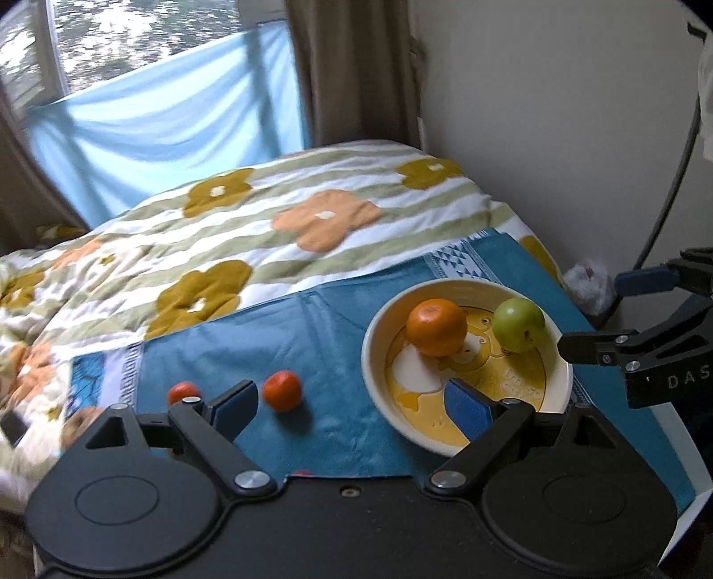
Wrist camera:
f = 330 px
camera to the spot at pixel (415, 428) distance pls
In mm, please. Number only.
266
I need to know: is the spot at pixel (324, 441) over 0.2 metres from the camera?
Yes
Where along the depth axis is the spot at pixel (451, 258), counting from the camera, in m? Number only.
0.423
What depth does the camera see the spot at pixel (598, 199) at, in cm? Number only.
65.8
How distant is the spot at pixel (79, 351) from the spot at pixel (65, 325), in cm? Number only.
16.4
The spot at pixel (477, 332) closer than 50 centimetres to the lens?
Yes
